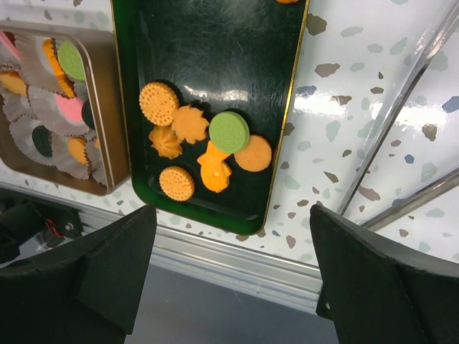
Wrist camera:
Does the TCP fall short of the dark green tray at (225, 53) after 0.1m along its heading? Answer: Yes.
